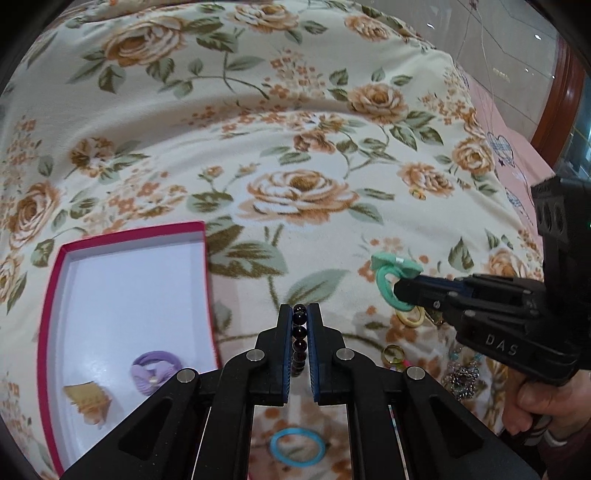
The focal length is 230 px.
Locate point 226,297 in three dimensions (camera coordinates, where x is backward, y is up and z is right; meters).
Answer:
(-0.212, -0.044, -0.071)

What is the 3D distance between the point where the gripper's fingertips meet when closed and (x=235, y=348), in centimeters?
8.8

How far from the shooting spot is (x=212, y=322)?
0.616 ft

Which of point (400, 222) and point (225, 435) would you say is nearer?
point (225, 435)

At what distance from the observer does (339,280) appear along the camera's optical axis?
9.21 inches

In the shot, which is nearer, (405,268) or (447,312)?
(447,312)

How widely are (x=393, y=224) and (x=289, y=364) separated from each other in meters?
0.265

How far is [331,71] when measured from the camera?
416mm

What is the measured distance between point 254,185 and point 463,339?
0.971ft

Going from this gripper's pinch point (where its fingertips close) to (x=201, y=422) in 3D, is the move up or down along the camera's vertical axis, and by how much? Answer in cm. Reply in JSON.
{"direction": "down", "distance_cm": 2.3}

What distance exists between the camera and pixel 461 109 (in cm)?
44.9

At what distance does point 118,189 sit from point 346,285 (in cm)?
37.6

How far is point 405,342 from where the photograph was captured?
0.195 meters

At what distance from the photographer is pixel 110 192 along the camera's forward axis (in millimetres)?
274

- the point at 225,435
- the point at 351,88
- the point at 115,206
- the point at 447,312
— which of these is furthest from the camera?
the point at 351,88

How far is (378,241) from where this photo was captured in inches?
10.67

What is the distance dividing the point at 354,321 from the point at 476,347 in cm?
13.5

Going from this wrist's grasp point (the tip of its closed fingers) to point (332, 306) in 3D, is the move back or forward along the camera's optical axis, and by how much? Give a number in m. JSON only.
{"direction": "forward", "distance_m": 0.086}

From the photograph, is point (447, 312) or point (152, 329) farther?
point (152, 329)

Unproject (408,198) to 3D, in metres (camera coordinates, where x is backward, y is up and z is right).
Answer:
(-0.336, 0.088, 0.179)

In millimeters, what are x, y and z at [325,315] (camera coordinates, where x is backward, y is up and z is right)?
(-210, -60, 25)

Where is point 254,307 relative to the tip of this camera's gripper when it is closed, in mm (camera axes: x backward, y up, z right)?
(-78, -17, -42)

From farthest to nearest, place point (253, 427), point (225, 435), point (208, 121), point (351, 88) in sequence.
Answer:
point (351, 88), point (208, 121), point (253, 427), point (225, 435)

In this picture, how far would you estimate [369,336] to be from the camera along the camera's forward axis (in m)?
0.198

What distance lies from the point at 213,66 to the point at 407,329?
20.94 inches

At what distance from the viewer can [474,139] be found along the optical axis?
0.453m

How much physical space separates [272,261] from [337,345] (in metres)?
0.164
